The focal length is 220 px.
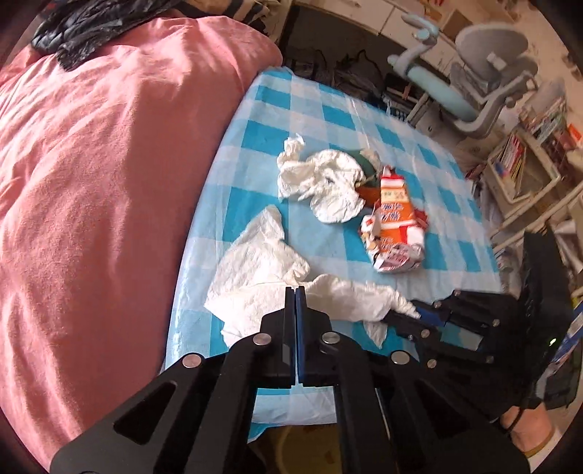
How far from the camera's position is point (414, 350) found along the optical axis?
0.174m

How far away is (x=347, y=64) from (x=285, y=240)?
4.838 ft

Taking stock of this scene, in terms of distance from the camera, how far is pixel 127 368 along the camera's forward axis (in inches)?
3.94

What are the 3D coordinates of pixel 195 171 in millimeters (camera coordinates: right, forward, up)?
(-89, 194, 62)

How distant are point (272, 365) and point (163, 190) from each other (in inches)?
6.22

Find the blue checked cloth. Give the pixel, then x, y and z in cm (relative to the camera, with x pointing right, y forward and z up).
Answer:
[328, 106], at (6.4, 33.3, 22.3)

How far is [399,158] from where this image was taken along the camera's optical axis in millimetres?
328

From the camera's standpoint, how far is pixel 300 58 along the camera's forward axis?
1049mm

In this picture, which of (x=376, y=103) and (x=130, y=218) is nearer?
(x=130, y=218)

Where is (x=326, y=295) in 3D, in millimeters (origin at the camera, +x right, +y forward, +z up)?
(25, 150, -40)

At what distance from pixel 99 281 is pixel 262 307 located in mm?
111

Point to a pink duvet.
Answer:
(102, 164)

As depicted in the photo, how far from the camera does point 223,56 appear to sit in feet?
0.914

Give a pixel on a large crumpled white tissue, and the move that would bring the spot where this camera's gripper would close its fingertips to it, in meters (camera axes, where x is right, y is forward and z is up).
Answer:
[262,276], offset (-0.019, 0.028, 0.006)

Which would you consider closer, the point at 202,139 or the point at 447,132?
the point at 202,139

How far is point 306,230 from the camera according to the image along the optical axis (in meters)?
0.201

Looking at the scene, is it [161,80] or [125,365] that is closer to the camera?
[125,365]

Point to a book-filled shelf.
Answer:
(521,160)

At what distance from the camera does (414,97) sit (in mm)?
1162

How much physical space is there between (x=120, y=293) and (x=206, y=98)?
234 mm

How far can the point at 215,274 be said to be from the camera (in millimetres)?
157
